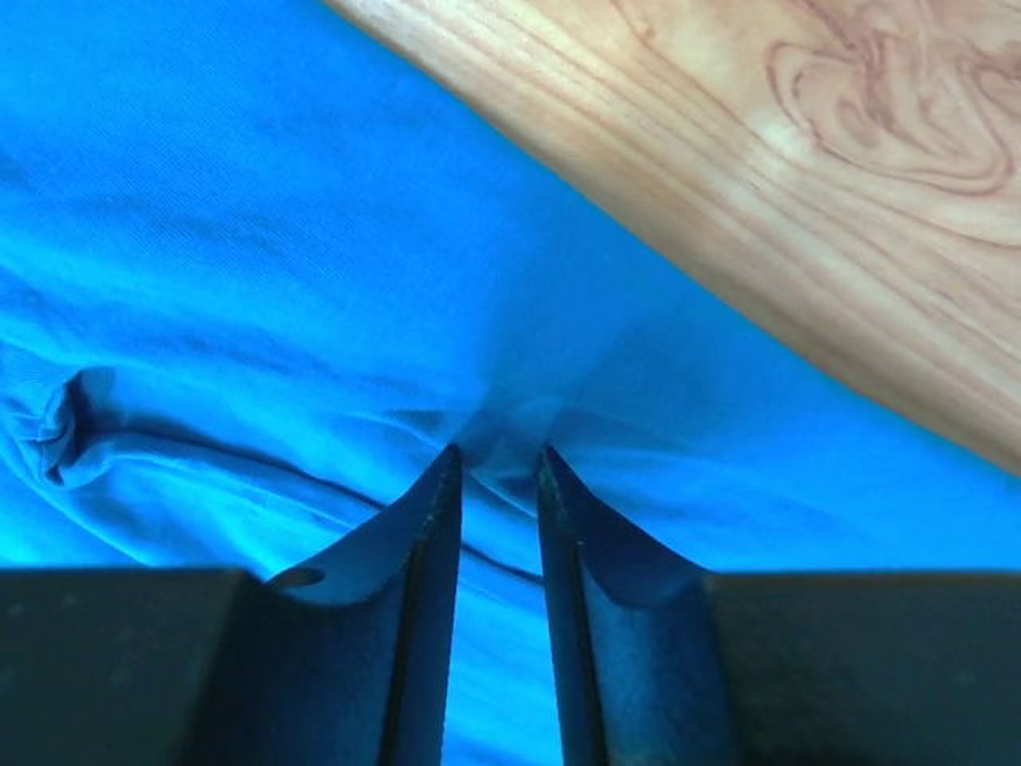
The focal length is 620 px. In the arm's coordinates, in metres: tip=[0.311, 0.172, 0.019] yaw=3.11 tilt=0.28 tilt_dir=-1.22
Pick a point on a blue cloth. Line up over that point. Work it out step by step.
Blue cloth: pixel (289, 278)
Where the gripper would land: (499, 464)
Gap right in the image: about -0.038 m
Gap up in the image: about 0.051 m
Image right, in the arm's axes = (cos(yaw), sin(yaw)) = (cos(3.11), sin(3.11)) = (-1.000, 0.032)
Image up, in the arm's axes = (-sin(yaw), cos(yaw)) = (-0.032, -1.000)
Move = gap right * image right + gap up * image up = -0.038 * (-1.000, 0.032) + 0.051 * (-0.032, -1.000) = (0.036, -0.052) m
Target = tip + move = (0.311, 0.172) + (0.036, -0.052) = (0.347, 0.120) m
Length of the move = sqrt(0.036^2 + (-0.052)^2) = 0.063 m
Already lined up (within 0.02 m)? 0.063 >= 0.02, so no
